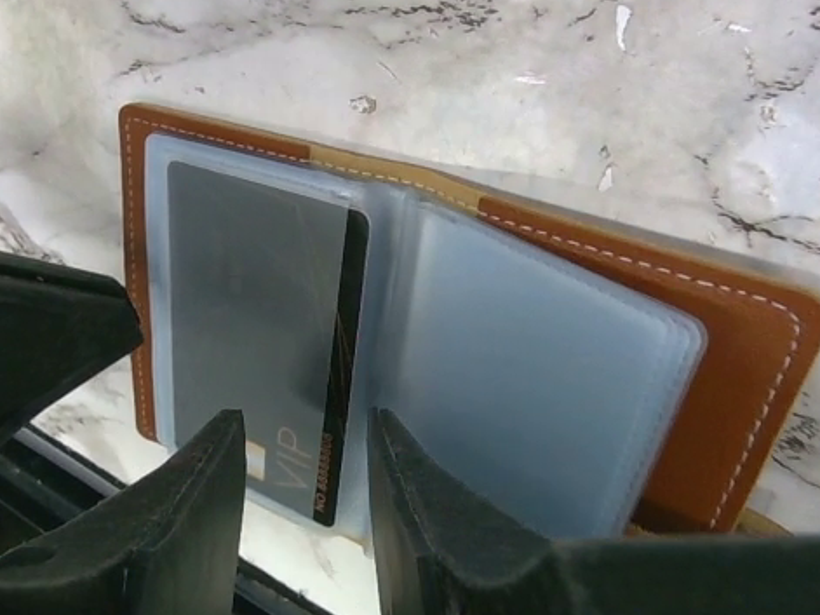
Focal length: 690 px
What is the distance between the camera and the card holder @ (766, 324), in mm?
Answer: 111 millimeters
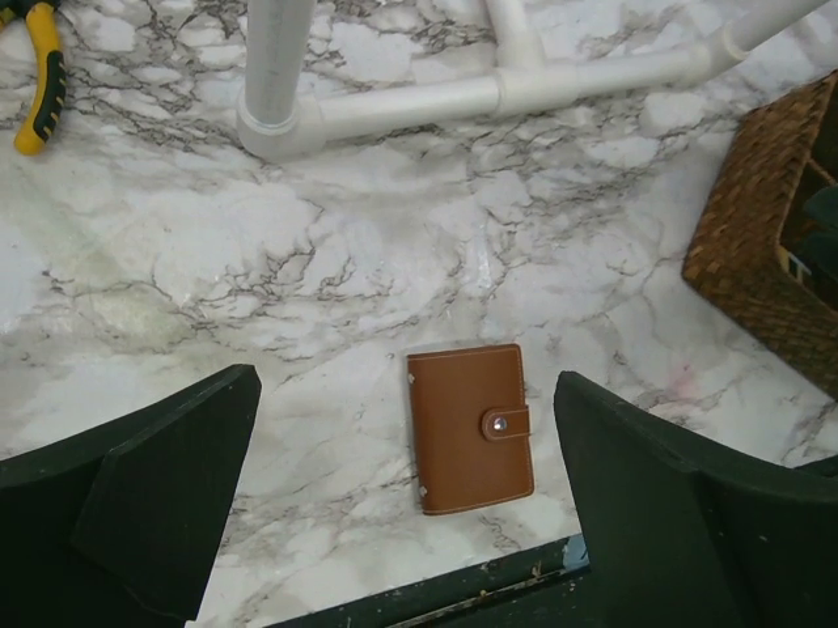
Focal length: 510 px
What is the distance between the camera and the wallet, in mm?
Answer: 336 millimeters
